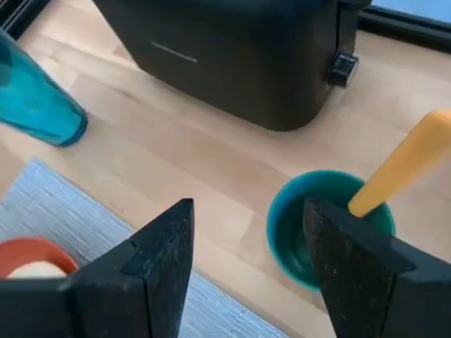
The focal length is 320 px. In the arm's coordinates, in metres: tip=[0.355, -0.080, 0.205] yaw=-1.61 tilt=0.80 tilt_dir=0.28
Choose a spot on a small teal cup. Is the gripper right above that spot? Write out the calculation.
Small teal cup: pixel (293, 240)
Going straight down, the gripper lands at: (298, 261)
Offset right in the image ≈ -0.002 m
Offset up in the image ≈ 0.018 m
Image right, in the arm's axes = (cos(yaw), sin(yaw)) = (cos(-1.61), sin(-1.61)) = (-0.039, -0.999)
Image up, in the arm's axes = (-sin(yaw), cos(yaw)) = (0.999, -0.039)
Move = offset right * image right + offset up * image up = -0.002 * (-0.039, -0.999) + 0.018 * (0.999, -0.039) = (0.018, 0.001) m
Target = tip + move = (0.355, -0.080) + (0.018, 0.001) = (0.373, -0.079) m
Distance to move = sqrt(0.018^2 + 0.001^2) = 0.018 m
Lined up (within 0.02 m)? 0.018 < 0.02, so yes
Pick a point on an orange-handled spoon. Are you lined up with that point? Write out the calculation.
Orange-handled spoon: pixel (408, 165)
Going straight down, the gripper lands at: (298, 261)
Offset right in the image ≈ 0.070 m
Offset up in the image ≈ 0.037 m
Image right, in the arm's axes = (cos(yaw), sin(yaw)) = (cos(-1.61), sin(-1.61)) = (-0.039, -0.999)
Image up, in the arm's axes = (-sin(yaw), cos(yaw)) = (0.999, -0.039)
Move = offset right * image right + offset up * image up = 0.070 * (-0.039, -0.999) + 0.037 * (0.999, -0.039) = (0.034, -0.071) m
Target = tip + move = (0.355, -0.080) + (0.034, -0.071) = (0.389, -0.151) m
Distance to move = sqrt(0.034^2 + (-0.071)^2) = 0.079 m
Lined up (within 0.02 m)? 0.079 >= 0.02, so no
